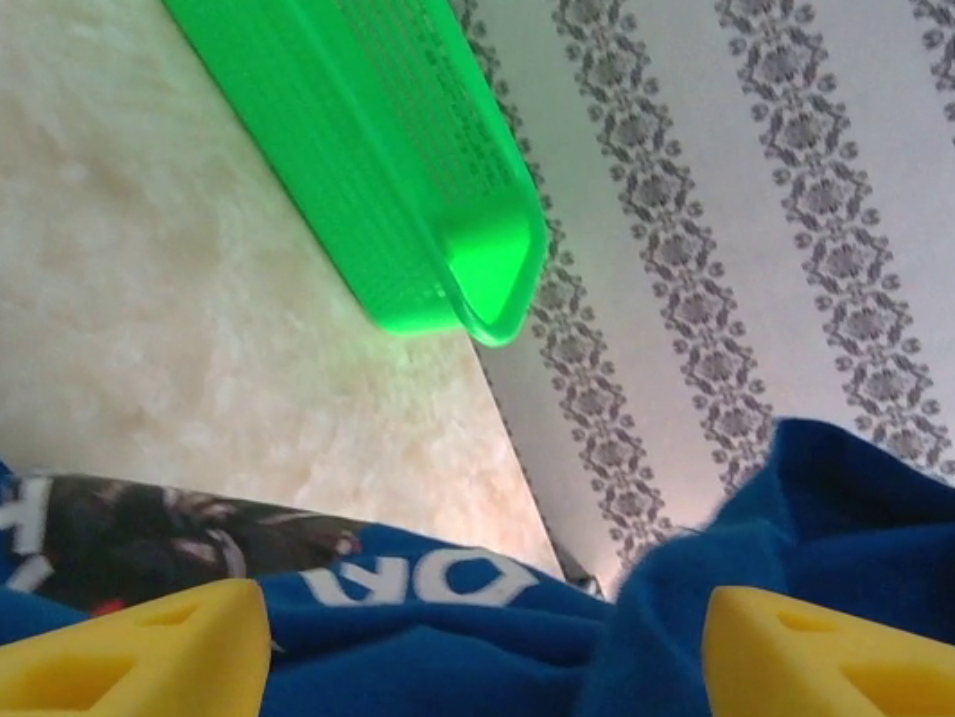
In the plane at right angles to the fingers, the tool must move to align with the basket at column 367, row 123 by 0.073 m to the left and 0.014 m up.
Ignoring sideways offset, the basket is ahead of the fingertips along the approach axis by 0.381 m.
